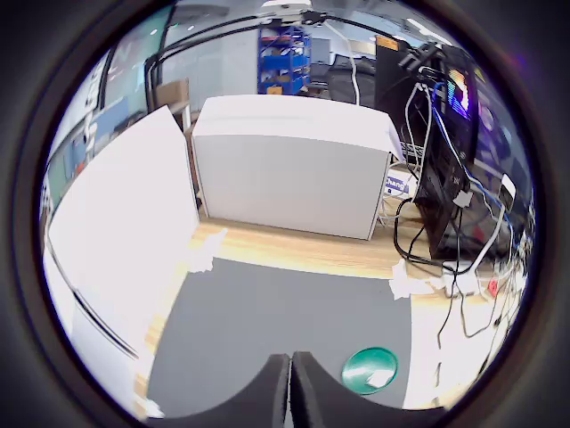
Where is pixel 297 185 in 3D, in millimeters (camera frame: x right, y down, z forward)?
(17, -61, 428)

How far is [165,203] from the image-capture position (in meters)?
0.380

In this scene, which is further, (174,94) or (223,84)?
(223,84)

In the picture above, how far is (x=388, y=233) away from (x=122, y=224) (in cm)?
49.1

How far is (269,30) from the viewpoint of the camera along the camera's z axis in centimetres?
322.1

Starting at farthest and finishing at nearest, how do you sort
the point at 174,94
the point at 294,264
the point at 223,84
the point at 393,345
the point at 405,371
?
the point at 223,84 → the point at 174,94 → the point at 294,264 → the point at 393,345 → the point at 405,371

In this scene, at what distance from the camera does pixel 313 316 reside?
0.354 m

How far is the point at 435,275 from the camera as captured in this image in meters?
0.393

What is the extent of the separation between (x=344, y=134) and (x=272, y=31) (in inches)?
179.66

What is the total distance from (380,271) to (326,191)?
17.2 cm

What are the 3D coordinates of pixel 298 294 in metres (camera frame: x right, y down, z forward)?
(0.017, 0.115, 0.386)

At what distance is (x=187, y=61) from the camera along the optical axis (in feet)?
10.113

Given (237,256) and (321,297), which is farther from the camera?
(237,256)

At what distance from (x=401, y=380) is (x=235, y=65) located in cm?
460.2

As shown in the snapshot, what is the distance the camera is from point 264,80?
12.544 ft

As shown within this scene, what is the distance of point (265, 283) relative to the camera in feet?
1.322

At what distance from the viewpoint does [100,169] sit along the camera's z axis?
0.693 feet

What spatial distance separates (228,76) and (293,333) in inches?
174.88

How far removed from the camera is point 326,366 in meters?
0.285

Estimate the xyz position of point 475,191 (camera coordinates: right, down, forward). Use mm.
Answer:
(331, -53, 299)

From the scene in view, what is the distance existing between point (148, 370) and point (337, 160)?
0.473 m

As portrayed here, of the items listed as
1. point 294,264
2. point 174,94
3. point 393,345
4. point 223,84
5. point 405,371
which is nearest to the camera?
point 405,371
